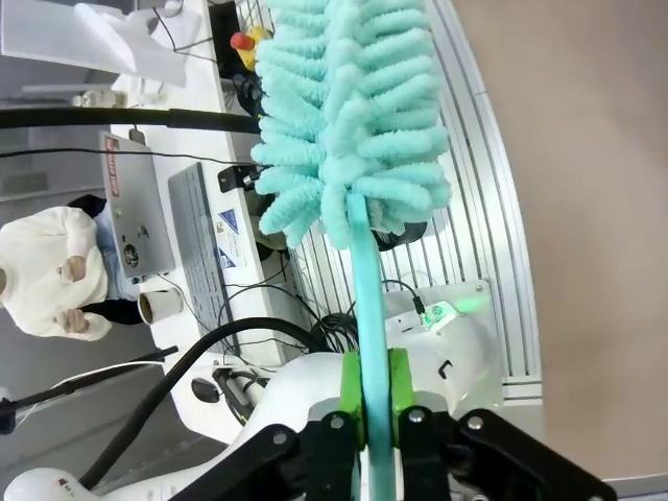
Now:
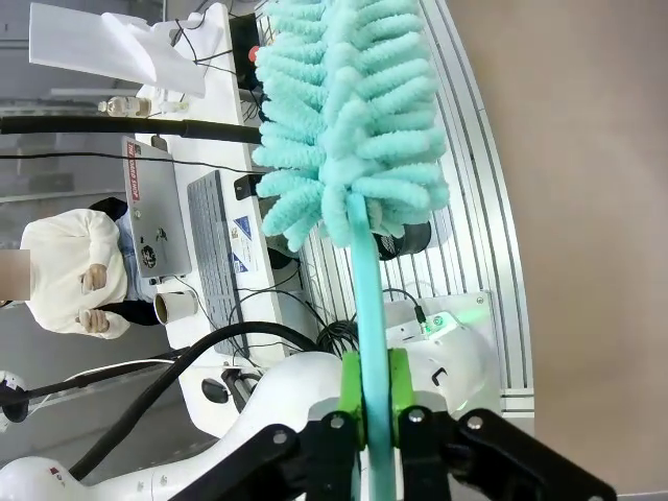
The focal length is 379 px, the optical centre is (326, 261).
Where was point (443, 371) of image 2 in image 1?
[448, 363]
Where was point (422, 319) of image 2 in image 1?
[421, 310]
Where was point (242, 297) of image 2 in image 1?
[231, 294]
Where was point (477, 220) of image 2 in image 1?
[474, 207]
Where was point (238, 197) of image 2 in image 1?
[223, 190]
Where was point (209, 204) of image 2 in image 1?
[191, 198]
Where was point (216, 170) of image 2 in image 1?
[198, 162]
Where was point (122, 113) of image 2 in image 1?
[98, 106]
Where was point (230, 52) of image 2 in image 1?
[210, 40]
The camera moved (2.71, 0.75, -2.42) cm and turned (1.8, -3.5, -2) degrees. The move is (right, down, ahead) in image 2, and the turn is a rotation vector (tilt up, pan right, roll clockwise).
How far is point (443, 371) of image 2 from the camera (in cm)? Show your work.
In image 1: (448, 363)
Lens distortion: too large to triangulate
Depth ≈ 44.6 cm
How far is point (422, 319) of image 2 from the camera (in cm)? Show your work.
In image 1: (421, 310)
Lens distortion: small
With the camera's turn undone = (421, 310) rotated by (-1.8, 3.5, 2) degrees = (445, 327)
Shift in x = 445 - 422 = 23 px
Pixels from centre = 445 - 326 = 119 px
Depth = (focal length × move right - pixels from centre × move ahead) / shift = (379 × 2.71 - 119 × (-2.42)) / 23 = (1027.09 - (-287.98)) / 23 = 1315.07 / 23 = 57.2 cm
